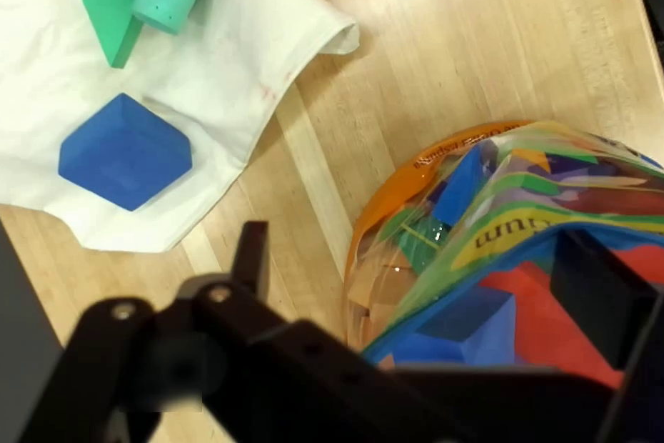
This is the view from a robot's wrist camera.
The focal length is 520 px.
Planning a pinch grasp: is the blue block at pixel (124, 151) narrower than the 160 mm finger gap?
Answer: Yes.
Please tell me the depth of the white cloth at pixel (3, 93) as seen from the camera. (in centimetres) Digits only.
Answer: 42.1
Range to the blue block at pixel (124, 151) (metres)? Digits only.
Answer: 0.411
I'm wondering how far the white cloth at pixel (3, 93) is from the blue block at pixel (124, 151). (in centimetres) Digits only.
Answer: 11.1
